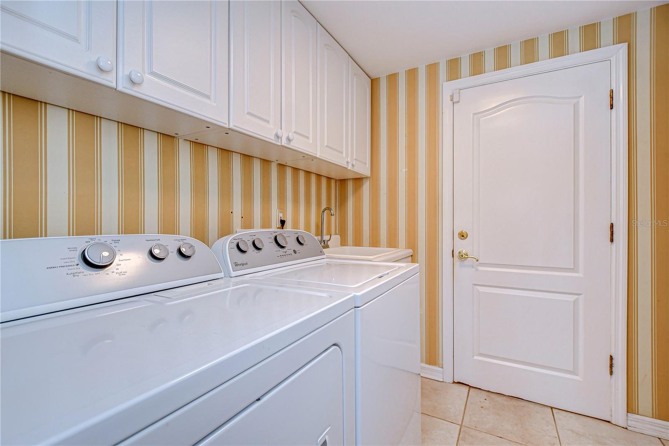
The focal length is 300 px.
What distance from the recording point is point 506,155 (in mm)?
2061

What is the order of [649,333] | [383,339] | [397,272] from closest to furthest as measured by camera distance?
[383,339] < [397,272] < [649,333]

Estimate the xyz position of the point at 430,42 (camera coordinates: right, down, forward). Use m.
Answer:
(0.65, -1.23, 2.06)

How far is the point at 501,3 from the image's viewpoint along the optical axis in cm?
168

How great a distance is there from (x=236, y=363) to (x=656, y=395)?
2419mm

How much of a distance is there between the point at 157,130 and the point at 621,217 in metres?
2.47

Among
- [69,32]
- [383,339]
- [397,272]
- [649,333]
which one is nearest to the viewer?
[69,32]

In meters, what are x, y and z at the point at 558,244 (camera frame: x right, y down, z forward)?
(1.43, 0.13, 1.93)

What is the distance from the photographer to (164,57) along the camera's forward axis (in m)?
0.96

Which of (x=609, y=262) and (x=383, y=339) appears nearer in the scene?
(x=383, y=339)

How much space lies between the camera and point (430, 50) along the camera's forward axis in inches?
85.0

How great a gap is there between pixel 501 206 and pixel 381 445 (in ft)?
5.46

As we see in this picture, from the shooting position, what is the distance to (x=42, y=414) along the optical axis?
0.33 meters

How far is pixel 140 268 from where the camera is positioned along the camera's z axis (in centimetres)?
93

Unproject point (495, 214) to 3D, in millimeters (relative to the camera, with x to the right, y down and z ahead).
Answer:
(1117, -62, 2096)

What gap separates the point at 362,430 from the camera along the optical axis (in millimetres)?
934

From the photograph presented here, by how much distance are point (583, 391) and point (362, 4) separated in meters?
2.64

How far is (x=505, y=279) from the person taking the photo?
2068 mm

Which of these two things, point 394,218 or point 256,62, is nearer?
point 256,62

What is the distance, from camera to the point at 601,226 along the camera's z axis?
1816mm

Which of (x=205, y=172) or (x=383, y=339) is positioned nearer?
(x=383, y=339)

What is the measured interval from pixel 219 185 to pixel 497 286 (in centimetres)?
191

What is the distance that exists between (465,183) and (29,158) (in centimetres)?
228
